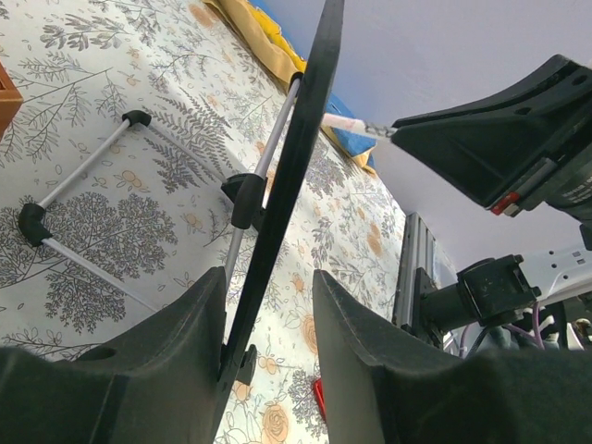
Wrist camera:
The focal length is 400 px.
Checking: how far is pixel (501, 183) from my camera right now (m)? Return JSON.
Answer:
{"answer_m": 0.277}
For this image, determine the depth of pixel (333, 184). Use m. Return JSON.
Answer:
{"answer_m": 0.598}
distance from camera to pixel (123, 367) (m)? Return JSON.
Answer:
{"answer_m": 0.060}
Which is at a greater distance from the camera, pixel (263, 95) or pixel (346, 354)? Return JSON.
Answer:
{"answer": "pixel (263, 95)"}
